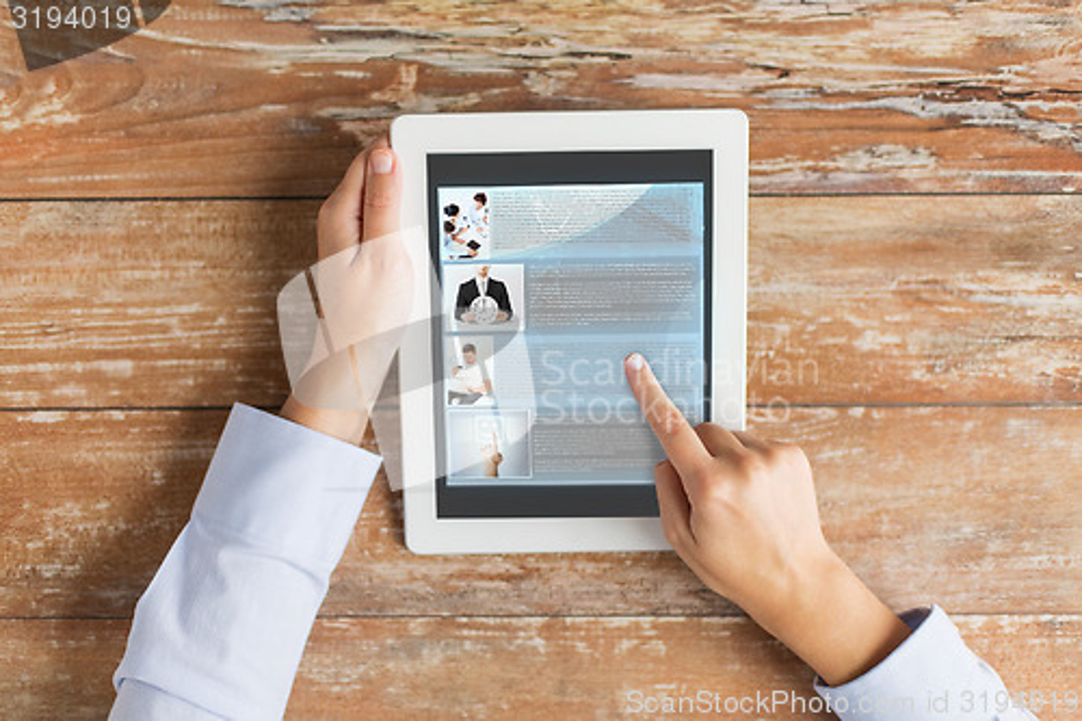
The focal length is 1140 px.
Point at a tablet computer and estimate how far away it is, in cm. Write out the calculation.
Pixel: (565, 319)
Edge pixels: (500, 548), (622, 115)
Size in the image = √((622 - 500)² + (548 - 115)²) = 450 px
Physical size ≈ 24.5 cm
Distance from the camera = focal length × physical size / size in the image = 1140 × 24.5 / 450 = 62.1 cm
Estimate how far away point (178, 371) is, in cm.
65.0
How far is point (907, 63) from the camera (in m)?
0.630
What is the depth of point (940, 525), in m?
0.649
